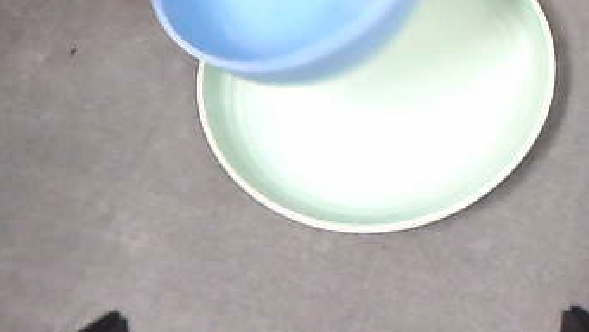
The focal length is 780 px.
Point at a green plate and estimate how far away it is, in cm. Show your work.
Pixel: (389, 146)
Endpoints: (243, 186), (544, 17)
Apparent size = √((544 - 243)² + (186 - 17)²) = 345 px
Physical size ≈ 18.9 cm
Depth = focal length × physical size / apparent size = 780 × 18.9 / 345 = 42.7 cm
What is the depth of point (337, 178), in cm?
42.9
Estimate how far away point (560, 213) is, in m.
0.409
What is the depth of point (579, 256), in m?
0.397
